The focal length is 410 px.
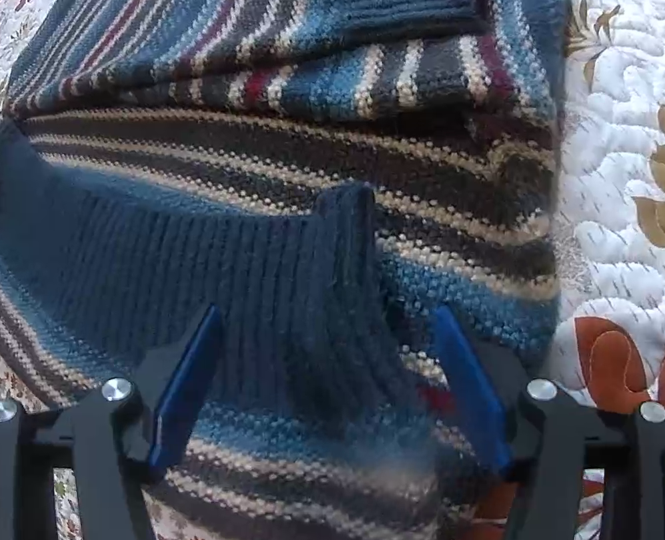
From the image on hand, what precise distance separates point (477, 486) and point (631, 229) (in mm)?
117

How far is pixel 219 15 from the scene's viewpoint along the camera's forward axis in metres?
0.198

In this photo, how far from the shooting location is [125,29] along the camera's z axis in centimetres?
23.2

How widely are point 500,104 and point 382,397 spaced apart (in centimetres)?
10.9

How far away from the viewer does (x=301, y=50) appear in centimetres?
17.1

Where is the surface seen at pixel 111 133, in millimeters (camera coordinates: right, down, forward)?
(-146, -85, 231)

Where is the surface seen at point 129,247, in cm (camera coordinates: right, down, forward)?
(-10.5, -0.9, 19.4)

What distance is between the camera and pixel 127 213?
7.85 inches

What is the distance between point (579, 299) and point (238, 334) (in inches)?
5.36

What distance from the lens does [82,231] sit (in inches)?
8.23

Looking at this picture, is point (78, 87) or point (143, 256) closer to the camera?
point (143, 256)

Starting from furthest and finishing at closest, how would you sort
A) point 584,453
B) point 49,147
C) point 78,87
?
point 49,147 > point 78,87 > point 584,453

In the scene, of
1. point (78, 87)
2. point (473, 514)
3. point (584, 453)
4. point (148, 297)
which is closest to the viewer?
point (584, 453)

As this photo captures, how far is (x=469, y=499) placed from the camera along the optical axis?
13.0cm

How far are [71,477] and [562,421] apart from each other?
0.287 m

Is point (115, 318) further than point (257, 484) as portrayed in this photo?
Yes

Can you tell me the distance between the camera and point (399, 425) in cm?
13.1

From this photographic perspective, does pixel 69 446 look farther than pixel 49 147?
No

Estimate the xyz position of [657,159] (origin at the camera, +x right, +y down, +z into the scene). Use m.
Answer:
(0.145, -0.043, 0.136)

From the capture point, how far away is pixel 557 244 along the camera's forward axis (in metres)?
0.147

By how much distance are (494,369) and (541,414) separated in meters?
0.019

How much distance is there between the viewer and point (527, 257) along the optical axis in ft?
0.425

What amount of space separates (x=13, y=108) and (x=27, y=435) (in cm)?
35.8
